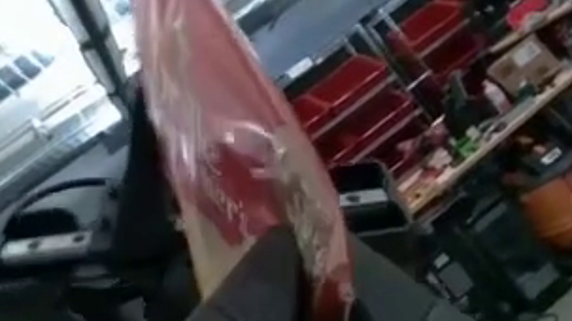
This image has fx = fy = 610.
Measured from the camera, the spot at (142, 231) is 9.2 in away.
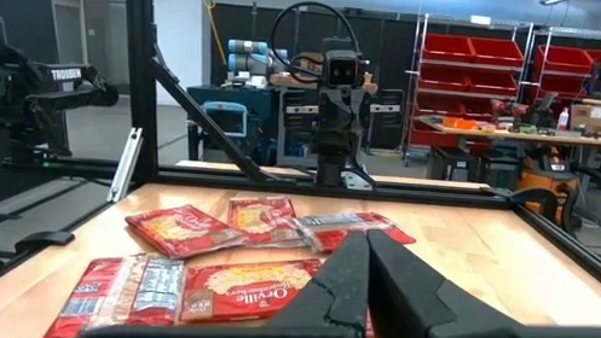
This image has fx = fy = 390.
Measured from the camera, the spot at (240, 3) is 186.7 in away.
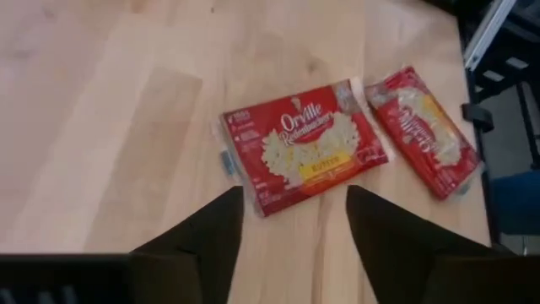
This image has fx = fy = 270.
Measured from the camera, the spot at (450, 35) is 17.7 in away.
